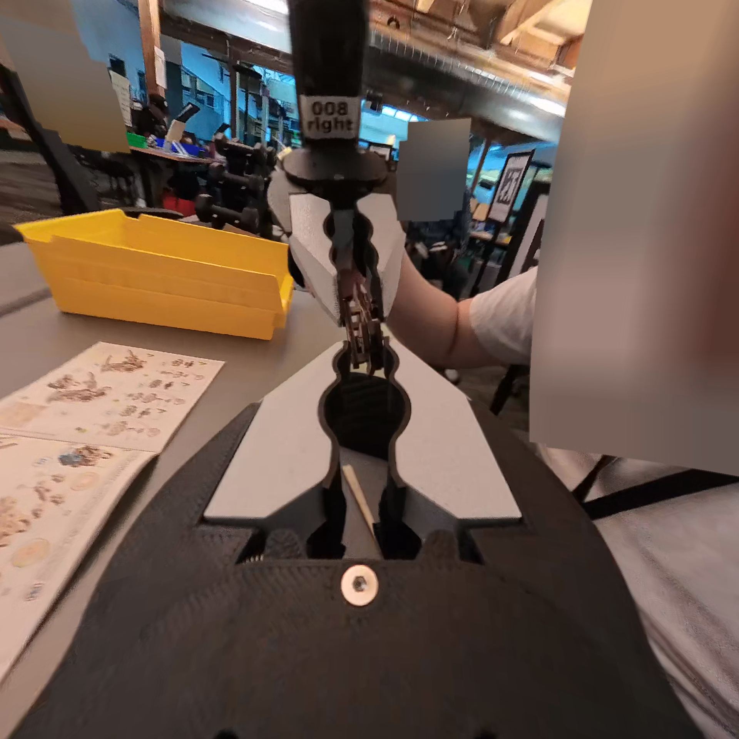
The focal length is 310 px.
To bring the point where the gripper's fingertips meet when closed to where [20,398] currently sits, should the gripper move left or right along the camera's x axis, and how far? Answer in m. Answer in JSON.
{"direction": "left", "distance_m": 0.306}

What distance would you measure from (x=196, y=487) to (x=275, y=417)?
0.026 m

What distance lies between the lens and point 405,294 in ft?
1.244

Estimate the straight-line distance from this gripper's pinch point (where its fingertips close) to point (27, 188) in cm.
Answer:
558.0

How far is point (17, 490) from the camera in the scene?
19.7 centimetres

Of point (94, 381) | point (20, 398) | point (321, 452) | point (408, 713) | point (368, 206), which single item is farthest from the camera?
point (94, 381)

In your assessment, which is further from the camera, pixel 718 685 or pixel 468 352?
pixel 468 352

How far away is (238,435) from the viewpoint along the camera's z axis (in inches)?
3.30

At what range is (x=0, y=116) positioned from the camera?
1.549 m

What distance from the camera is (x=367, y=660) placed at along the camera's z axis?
0.140 ft

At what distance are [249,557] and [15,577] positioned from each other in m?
0.213

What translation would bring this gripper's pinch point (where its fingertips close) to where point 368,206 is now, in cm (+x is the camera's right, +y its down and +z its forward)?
(0.0, -9.1, 4.7)

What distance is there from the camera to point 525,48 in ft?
14.634

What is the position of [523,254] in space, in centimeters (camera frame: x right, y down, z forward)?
(34.4, -25.7, 69.4)

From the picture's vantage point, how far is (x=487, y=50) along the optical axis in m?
4.372

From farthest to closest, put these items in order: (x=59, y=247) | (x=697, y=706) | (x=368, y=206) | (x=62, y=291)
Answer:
(x=62, y=291)
(x=59, y=247)
(x=697, y=706)
(x=368, y=206)

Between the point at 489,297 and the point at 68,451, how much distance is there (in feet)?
1.468

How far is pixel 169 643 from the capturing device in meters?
0.044

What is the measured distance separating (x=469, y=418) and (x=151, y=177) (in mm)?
4798

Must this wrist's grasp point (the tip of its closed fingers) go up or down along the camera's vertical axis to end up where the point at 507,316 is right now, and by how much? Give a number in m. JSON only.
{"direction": "up", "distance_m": 0.051}

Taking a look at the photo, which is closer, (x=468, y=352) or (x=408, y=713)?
(x=408, y=713)

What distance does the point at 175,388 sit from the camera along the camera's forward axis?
13.00 inches

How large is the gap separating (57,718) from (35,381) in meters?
0.376

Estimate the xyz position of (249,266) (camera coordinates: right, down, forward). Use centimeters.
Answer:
(-22.6, -19.4, 58.3)

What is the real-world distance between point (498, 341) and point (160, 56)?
671.1 centimetres

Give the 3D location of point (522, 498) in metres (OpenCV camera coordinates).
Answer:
(0.033, 0.028, 0.067)

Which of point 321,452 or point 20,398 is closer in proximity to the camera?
point 321,452
